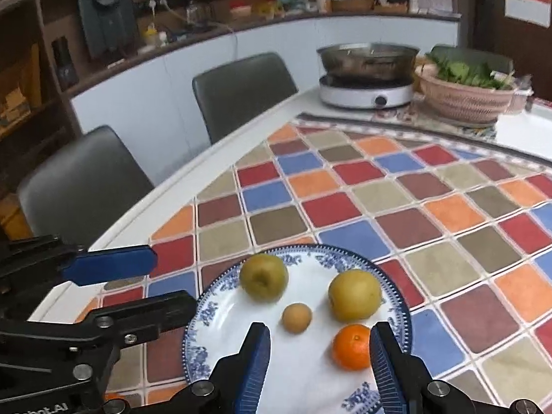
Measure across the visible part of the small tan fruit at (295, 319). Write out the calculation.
True size ~ 3.1 cm
Edge pixels: (289, 332), (303, 303)
Size in the image = sqrt((303 - 289)**2 + (332 - 303)**2) = 32 px
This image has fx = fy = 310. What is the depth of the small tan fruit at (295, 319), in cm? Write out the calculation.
Distance from the camera = focal length * true size / size in the image = 310 * 3.1 / 32 = 30.0 cm
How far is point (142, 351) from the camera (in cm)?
28.0
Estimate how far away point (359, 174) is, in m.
0.480
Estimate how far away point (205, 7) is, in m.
1.177
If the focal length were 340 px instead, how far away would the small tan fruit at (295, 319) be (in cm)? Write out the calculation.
Distance from the camera = focal length * true size / size in the image = 340 * 3.1 / 32 = 32.9 cm
